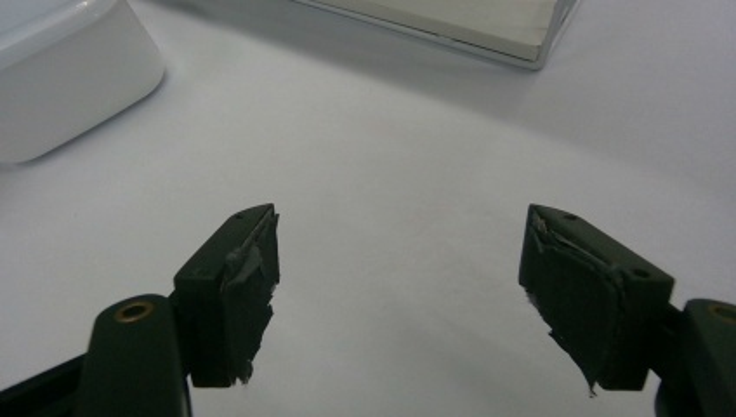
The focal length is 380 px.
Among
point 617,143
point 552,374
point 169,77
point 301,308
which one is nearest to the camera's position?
point 552,374

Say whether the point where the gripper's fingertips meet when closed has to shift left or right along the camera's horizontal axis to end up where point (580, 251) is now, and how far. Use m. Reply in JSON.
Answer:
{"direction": "right", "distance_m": 0.034}

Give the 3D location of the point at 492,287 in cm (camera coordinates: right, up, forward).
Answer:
(5.2, -3.3, 15.8)

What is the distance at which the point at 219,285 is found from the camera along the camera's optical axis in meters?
0.067

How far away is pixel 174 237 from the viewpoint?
0.619ft

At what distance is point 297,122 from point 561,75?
153 millimetres

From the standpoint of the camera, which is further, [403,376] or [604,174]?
[604,174]

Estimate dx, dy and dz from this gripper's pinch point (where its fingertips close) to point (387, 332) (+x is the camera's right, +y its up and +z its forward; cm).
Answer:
(0.0, -4.4, 4.2)

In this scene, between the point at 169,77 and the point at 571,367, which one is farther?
the point at 169,77

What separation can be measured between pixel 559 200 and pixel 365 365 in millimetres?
115

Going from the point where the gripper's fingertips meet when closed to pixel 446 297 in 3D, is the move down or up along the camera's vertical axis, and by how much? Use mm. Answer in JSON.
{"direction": "down", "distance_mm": 31}

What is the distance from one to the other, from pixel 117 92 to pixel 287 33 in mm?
115

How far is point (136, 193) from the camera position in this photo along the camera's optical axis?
205 millimetres

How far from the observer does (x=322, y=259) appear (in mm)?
174

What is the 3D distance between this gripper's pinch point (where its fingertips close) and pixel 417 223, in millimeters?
67

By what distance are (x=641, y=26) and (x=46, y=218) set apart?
0.359m

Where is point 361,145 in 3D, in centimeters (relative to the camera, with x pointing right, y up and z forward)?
(-0.3, 3.4, 20.5)

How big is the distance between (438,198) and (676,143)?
12.0 cm

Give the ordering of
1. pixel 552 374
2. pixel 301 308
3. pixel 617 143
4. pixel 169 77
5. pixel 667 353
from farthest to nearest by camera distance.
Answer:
pixel 169 77 > pixel 617 143 > pixel 301 308 > pixel 552 374 > pixel 667 353

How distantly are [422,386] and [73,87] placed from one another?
0.788ft

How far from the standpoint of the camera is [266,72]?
24.5cm

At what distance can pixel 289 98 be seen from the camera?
0.230 m

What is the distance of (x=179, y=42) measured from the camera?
27.2cm

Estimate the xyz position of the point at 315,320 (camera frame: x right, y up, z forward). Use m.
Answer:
(-0.022, -0.048, 0.160)

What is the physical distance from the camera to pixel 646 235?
0.162 meters

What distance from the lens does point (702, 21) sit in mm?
222

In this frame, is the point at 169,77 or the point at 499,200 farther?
the point at 169,77
